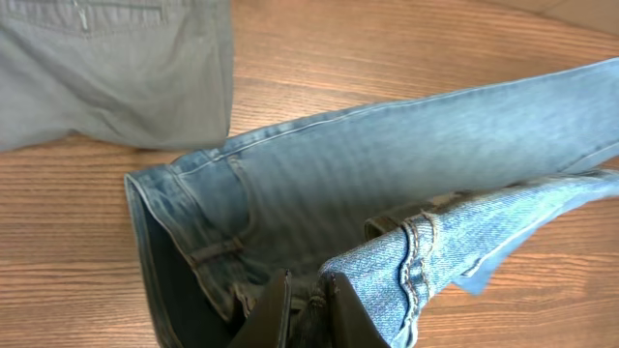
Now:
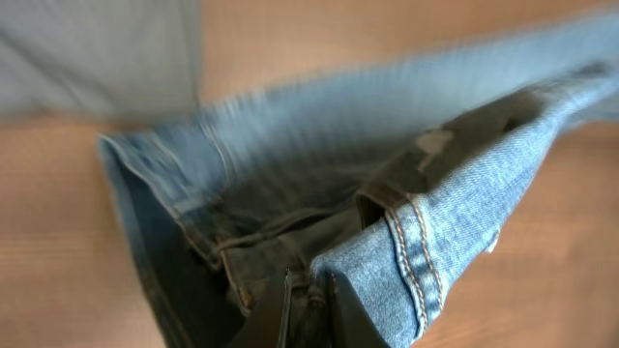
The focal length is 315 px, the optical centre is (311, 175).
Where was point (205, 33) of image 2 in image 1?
[234, 45]
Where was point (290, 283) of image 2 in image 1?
on the gripper
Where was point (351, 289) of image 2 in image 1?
on the gripper
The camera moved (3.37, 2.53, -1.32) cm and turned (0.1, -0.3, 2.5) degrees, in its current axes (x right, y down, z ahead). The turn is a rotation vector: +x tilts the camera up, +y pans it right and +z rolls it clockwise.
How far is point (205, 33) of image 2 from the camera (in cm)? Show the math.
Same point in image 1: (234, 45)
Lens distortion: small
Corrected for the turn = (234, 45) rotated by (-0.1, 0.3, -2.5) degrees = (230, 49)
Parallax in x = 230 - 205 = 25 px
Pixels from centre = 230 - 311 = -81 px
Depth = (focal length * move right - pixels from centre * move ahead) / parallax = (315 * 3.37 - (-81) * (-1.32)) / 25 = (1061.55 - 106.92) / 25 = 954.63 / 25 = 38.2 cm
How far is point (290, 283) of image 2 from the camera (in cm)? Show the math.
Same point in image 1: it moves with the camera, so can't triangulate
Depth ~ 8.6 cm
